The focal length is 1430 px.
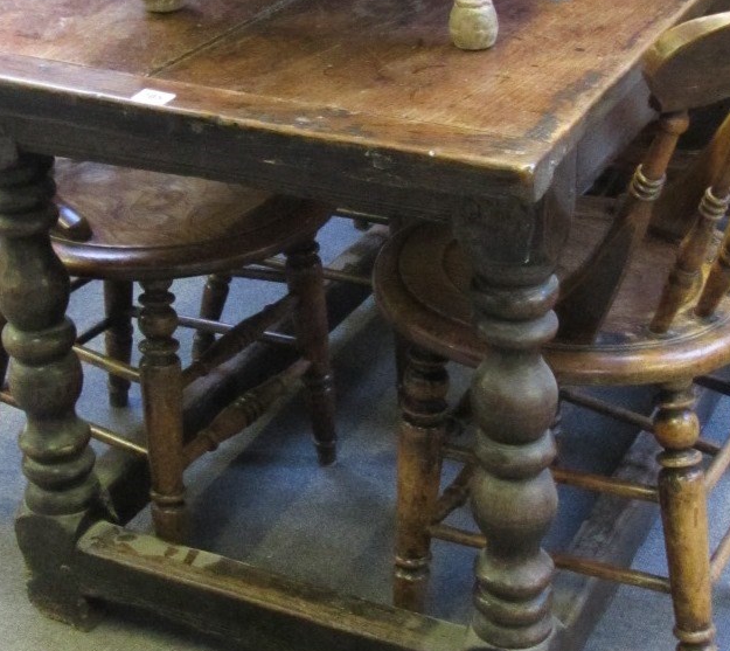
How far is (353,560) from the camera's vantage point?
212 centimetres

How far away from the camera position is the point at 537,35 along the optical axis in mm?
1540

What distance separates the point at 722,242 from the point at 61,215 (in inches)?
34.0

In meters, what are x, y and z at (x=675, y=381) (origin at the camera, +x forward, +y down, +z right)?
(1.63, 0.06, 0.35)

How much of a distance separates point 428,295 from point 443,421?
172 millimetres

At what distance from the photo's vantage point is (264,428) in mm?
2451

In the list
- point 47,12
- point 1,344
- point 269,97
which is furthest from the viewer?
point 1,344

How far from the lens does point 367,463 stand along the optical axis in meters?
2.35

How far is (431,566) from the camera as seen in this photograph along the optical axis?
2.05 metres

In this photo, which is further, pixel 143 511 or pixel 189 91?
pixel 143 511

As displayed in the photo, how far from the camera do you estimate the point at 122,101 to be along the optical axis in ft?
4.69

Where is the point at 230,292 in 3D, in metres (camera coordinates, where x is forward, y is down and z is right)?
(2.85, -0.07, -0.27)

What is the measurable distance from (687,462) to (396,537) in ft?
1.39

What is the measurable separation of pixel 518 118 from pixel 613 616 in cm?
90

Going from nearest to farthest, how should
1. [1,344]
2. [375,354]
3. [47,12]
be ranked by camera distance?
1. [47,12]
2. [1,344]
3. [375,354]

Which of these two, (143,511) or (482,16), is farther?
(143,511)

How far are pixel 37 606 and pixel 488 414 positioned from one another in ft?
2.74

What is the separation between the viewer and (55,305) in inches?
70.6

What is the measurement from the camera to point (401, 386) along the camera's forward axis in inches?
74.9

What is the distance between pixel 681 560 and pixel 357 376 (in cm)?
98

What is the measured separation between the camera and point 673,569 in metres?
1.72

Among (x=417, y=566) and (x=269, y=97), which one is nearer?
(x=269, y=97)

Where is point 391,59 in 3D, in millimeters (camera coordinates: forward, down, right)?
(1500, -281, 28)
